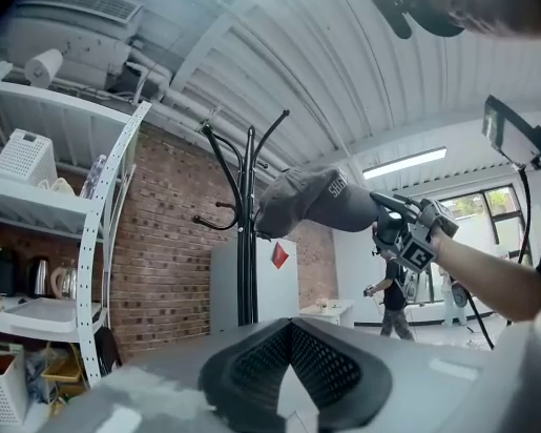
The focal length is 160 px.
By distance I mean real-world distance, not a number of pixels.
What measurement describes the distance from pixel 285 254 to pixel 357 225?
2.953 ft

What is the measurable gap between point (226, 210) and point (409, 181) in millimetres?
3405

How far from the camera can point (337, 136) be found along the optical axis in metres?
1.591

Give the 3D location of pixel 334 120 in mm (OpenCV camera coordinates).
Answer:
(717, -1137, 1644)

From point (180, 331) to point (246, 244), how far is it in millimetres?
1162

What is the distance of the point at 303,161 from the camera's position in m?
2.351

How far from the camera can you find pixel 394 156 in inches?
79.08

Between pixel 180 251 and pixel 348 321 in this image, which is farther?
pixel 348 321

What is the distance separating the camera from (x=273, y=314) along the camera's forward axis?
91.6 centimetres

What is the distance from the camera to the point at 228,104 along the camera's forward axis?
150.7 cm

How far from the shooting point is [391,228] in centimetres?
26.7

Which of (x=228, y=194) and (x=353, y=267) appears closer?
(x=228, y=194)

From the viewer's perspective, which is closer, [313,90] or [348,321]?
[313,90]

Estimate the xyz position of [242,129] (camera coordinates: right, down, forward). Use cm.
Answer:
(-34.7, -104.7, 182.1)

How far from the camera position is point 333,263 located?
10.783 feet

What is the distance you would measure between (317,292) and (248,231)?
8.517 feet

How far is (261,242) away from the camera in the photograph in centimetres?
102.1

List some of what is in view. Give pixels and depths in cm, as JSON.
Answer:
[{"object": "cap", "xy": [310, 200], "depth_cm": 29.1}]
